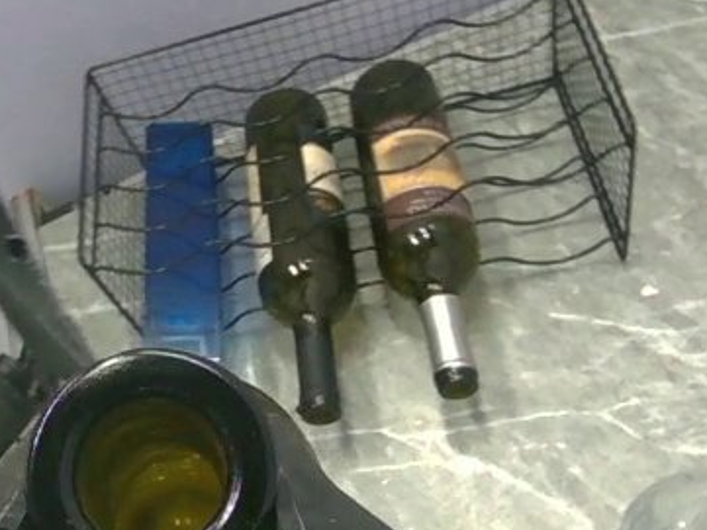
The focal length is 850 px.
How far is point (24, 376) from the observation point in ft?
1.073

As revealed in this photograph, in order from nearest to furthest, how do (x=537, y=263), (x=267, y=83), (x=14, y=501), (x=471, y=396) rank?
(x=14, y=501)
(x=471, y=396)
(x=537, y=263)
(x=267, y=83)

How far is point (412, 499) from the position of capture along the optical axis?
595 millimetres

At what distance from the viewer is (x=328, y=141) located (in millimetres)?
711

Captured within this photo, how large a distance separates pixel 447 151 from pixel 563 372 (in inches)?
7.20

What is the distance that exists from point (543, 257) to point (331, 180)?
0.561 feet

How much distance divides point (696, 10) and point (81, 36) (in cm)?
52.9

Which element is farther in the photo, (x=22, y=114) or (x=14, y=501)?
(x=22, y=114)

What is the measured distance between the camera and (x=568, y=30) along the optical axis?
815 millimetres

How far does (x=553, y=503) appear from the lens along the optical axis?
579 millimetres

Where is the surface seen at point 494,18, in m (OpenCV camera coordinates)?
(0.126, -0.229, 0.846)

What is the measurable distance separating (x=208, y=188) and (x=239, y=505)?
64.2 centimetres

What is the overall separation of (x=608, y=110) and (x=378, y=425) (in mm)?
332

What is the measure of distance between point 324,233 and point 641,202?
0.809ft

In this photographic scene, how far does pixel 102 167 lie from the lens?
2.663 ft

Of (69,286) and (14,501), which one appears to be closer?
(14,501)

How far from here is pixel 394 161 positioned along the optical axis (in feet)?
2.158

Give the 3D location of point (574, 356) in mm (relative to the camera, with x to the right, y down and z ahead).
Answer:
(153, 67, 636)

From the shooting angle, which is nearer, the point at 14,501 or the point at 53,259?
the point at 14,501

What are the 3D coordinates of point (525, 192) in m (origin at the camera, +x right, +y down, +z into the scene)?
(0.133, -0.057, 0.723)

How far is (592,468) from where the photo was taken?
589 millimetres

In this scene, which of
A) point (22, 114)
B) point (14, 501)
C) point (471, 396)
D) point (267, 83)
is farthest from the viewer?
point (267, 83)

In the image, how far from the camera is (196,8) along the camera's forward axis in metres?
0.760
